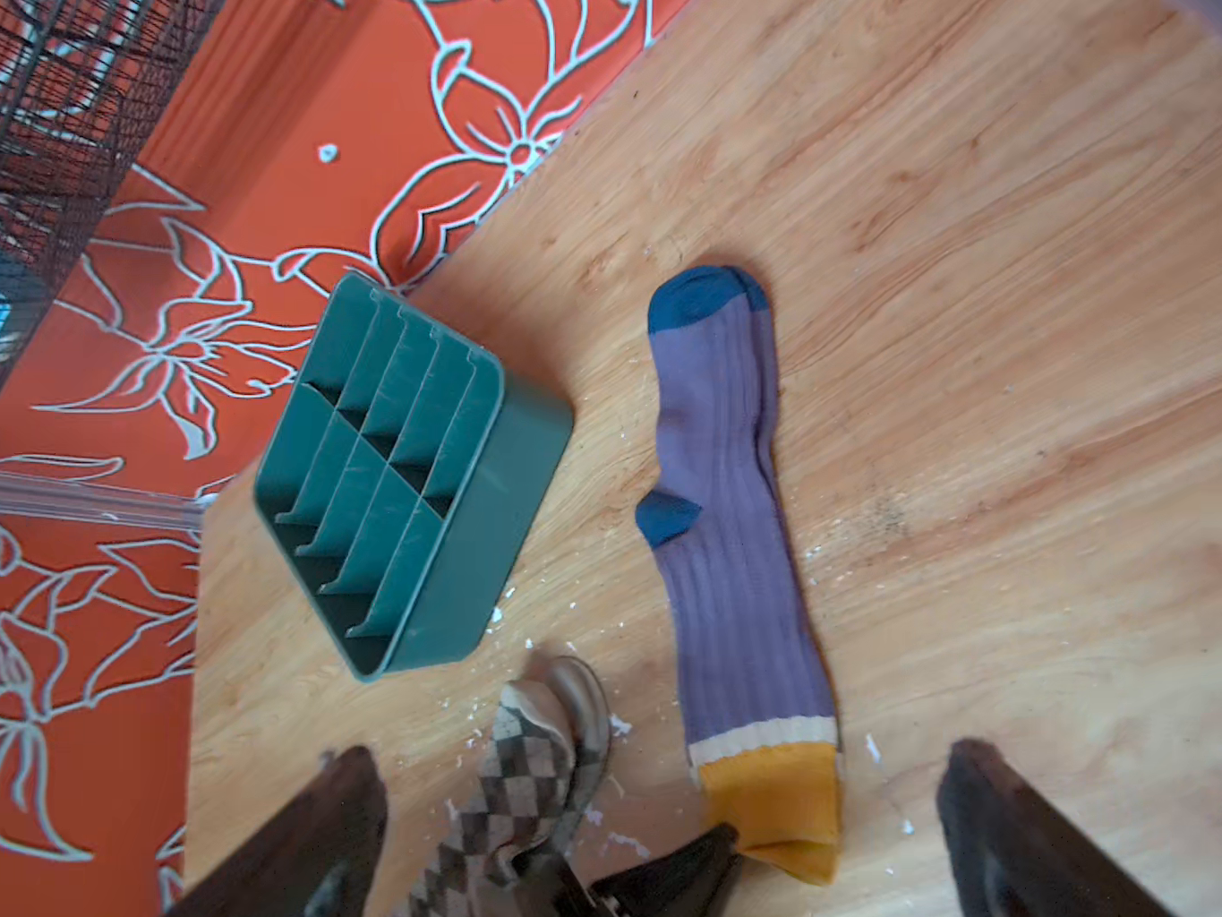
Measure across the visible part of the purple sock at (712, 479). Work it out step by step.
Actual size ~ 27.5 cm
Opposite edges: (679, 275), (756, 746)
Apparent size = sqrt((756 - 679)**2 + (746 - 275)**2) = 477 px
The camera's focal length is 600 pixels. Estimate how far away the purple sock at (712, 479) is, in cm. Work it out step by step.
Depth = focal length * actual size / apparent size = 600 * 27.5 / 477 = 34.6 cm
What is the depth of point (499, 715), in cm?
42.9
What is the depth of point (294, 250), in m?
0.62
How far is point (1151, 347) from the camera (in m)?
0.27
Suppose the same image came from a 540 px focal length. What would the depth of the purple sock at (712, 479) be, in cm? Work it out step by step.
Depth = focal length * actual size / apparent size = 540 * 27.5 / 477 = 31.1 cm
